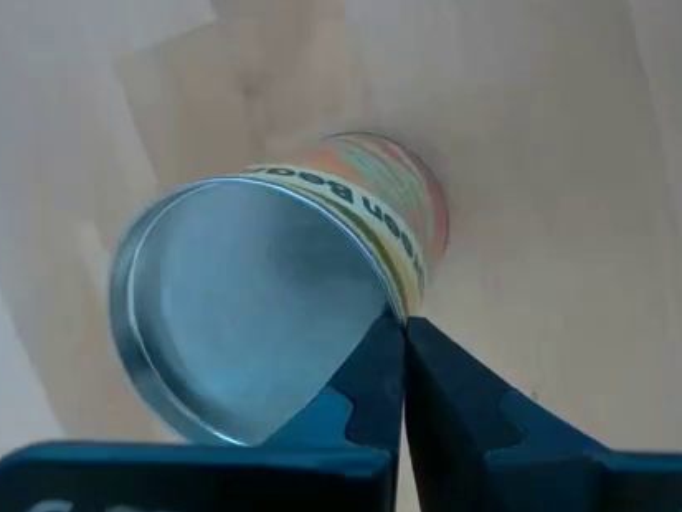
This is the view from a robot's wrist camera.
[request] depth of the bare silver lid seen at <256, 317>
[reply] I'd say 13.3cm.
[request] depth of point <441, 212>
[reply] I'd say 19.5cm.
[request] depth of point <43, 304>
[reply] I'd say 24.4cm.
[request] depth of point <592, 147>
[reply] I'd say 19.3cm.
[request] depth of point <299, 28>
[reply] I'd say 20.0cm.
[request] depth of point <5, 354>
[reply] I'd say 25.3cm.
